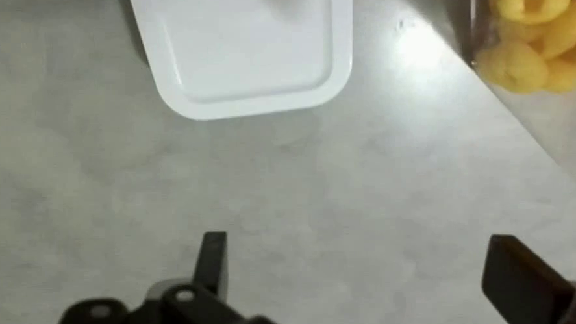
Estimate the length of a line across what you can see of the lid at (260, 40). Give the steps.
Actual size ≈ 12.2 cm
Edge pixels: (141, 40), (352, 40)
Size in pixels = 352 - 141 = 211 px
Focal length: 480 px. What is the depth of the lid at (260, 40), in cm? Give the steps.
Depth = focal length * actual size / size in pixels = 480 * 12.2 / 211 = 27.8 cm
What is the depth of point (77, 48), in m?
0.277
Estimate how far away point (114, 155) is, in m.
0.323
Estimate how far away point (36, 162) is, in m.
0.325
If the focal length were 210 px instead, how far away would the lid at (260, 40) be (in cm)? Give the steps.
Depth = focal length * actual size / size in pixels = 210 * 12.2 / 211 = 12.1 cm
